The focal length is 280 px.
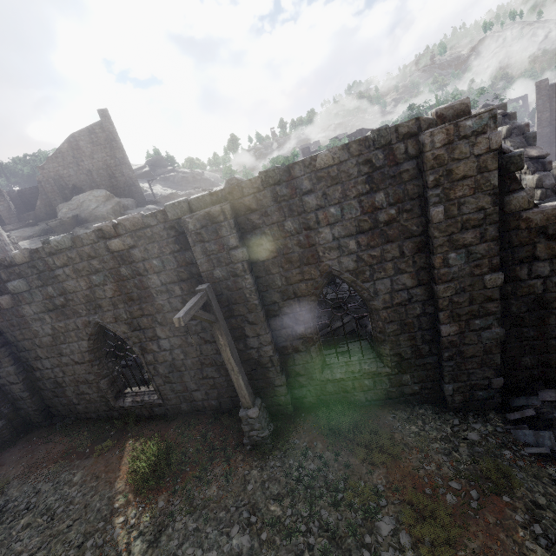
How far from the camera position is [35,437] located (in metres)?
10.1

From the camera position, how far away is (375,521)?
218 inches

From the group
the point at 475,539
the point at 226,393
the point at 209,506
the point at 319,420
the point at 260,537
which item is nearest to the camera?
the point at 475,539

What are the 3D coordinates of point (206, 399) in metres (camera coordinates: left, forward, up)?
(2.38, 9.23, -4.02)

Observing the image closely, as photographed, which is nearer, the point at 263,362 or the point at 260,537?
the point at 260,537

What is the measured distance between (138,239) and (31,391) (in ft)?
26.5

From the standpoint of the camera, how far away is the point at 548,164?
9.38 meters

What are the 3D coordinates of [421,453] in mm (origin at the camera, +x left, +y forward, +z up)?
(-3392, 6559, -4150)

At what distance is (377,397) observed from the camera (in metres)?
8.14

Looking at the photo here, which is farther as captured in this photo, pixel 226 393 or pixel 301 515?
pixel 226 393

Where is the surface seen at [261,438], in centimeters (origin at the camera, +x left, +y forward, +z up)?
(46, 751, -433)

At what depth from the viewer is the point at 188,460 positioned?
7785 millimetres

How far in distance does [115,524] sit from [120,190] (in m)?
41.2

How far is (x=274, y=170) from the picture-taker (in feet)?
20.8

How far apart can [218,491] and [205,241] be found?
6.13m

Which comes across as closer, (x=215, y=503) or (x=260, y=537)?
(x=260, y=537)

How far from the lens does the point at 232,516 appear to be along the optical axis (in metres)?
6.19

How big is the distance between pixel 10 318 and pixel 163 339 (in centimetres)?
568

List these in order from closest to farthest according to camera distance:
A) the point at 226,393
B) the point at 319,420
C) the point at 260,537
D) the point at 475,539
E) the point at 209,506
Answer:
the point at 475,539 → the point at 260,537 → the point at 209,506 → the point at 319,420 → the point at 226,393

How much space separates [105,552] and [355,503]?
5548 millimetres

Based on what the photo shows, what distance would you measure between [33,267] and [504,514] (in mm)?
13148

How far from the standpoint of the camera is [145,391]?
32.3 ft

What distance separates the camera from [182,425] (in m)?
9.18
